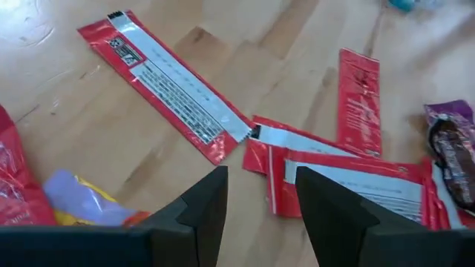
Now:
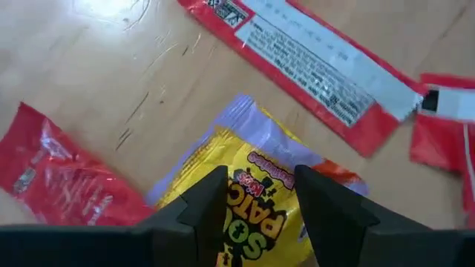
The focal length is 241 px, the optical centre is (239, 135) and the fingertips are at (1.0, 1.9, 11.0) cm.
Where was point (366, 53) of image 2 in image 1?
[221, 98]
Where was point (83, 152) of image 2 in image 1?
out of view
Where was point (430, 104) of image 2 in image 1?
[255, 133]
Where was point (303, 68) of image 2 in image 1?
[179, 102]
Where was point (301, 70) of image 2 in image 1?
[177, 103]
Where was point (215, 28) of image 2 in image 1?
[113, 63]
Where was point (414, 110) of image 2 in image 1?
[247, 136]
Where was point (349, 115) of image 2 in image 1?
[206, 136]
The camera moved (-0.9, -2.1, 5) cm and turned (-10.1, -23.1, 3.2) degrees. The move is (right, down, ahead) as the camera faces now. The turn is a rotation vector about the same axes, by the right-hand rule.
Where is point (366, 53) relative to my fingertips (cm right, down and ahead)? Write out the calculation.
Same point in image 1: (221, 98)
Lens distortion: small
With the camera's turn undone = (221, 98) rotated by (10.1, 23.1, -3.2) degrees = (319, 47)
Shift in x = 319 − 366 = -47 px
Pixels from centre = 319 − 239 = 80 px
Depth = (focal length × move right − pixels from centre × move ahead) / shift = (241 × (-0.9) − 80 × 5) / (-47) = (-216.9 − 400) / (-47) = -616.9 / (-47) = 13.1 cm
Right of the camera ≈ 7.0 cm
Down from the camera ≈ -4.6 cm
From the fingertips = (right, down, depth) − fingertips = (7.0, -4.6, 13.1) − (1.0, 1.9, 11.0) = (6.0, -6.5, 2.1) cm
Between the fingers? no
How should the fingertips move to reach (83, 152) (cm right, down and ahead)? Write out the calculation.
Same point in image 1: out of view, so can't triangulate
Estimated depth ≈ 13.1 cm
Right of the camera = (x − centre x) × depth / focal length = (83 − 239) × 13.1 / 241 = -8.5 cm
Down from the camera = (y − centre y) × depth / focal length = (152 − 135) × 13.1 / 241 = 0.9 cm
From the fingertips = (right, down, depth) − fingertips = (-8.5, 0.9, 13.1) − (1.0, 1.9, 11.0) = (-9.5, -1.0, 2.1) cm
Between the fingers? no
